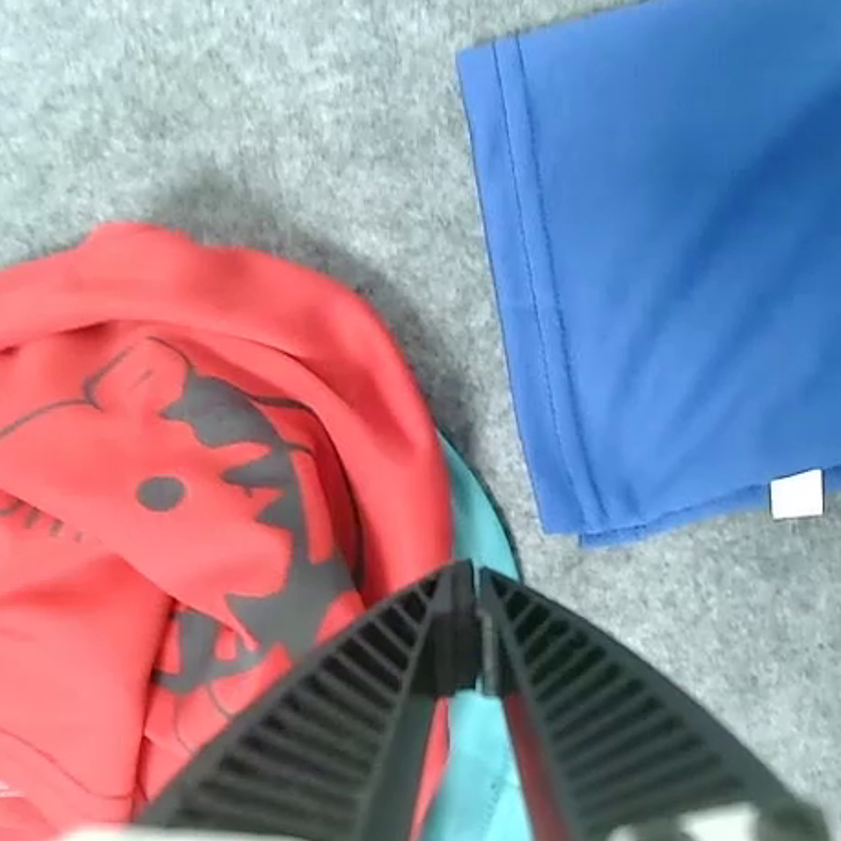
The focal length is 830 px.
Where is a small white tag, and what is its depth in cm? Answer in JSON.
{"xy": [796, 494], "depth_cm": 24.6}
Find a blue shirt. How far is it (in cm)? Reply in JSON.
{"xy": [823, 239], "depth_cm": 23.5}
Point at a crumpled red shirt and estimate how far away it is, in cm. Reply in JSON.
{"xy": [125, 478], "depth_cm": 19.7}
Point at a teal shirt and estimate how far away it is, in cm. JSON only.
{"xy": [470, 518], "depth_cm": 25.3}
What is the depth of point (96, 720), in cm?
21.5
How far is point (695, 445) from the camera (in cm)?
24.7
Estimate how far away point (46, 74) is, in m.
0.266
